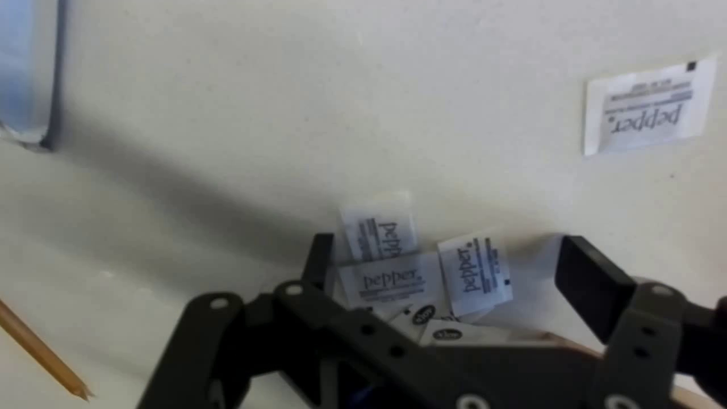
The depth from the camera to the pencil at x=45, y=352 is 184 millimetres.
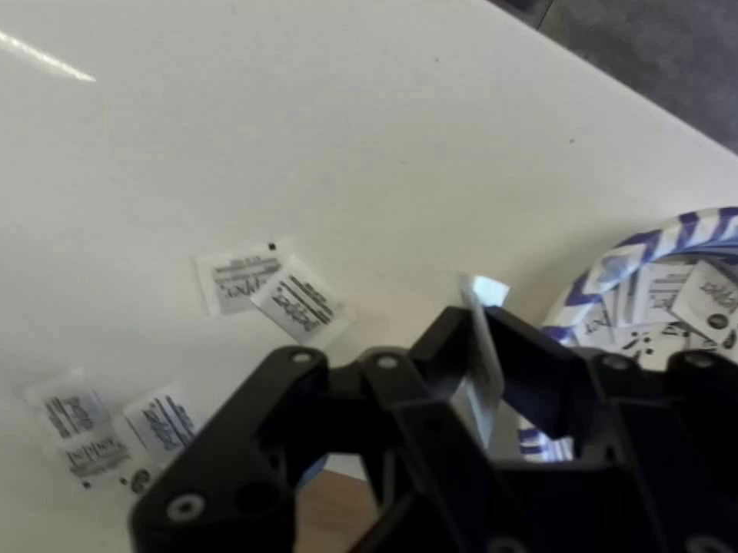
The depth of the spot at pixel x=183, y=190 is 216 millimetres.
